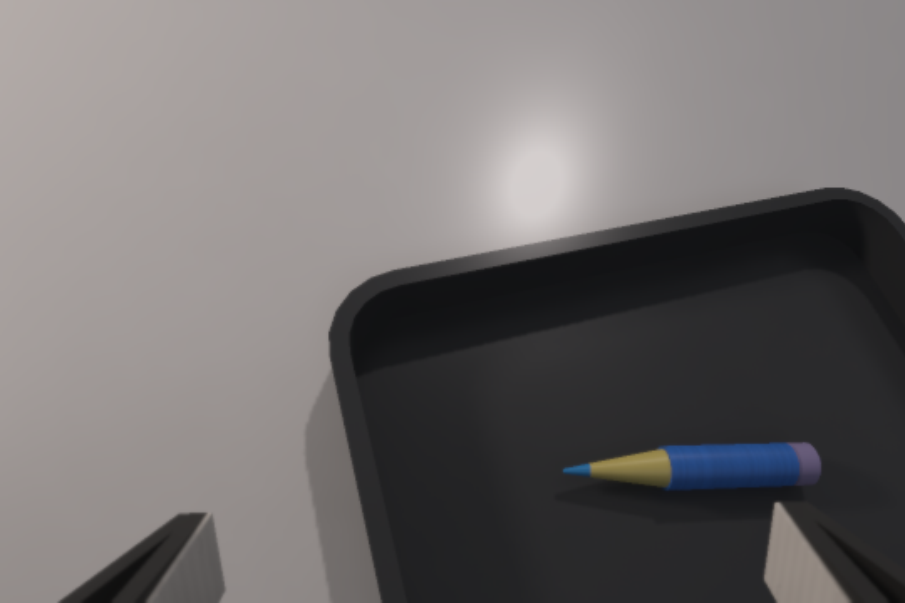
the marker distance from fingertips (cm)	11.9
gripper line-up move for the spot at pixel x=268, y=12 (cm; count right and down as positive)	[-10.5, -11.0]
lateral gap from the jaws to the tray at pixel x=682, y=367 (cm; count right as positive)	+7.0
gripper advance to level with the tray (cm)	12.6
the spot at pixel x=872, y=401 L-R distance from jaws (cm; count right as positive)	+14.3
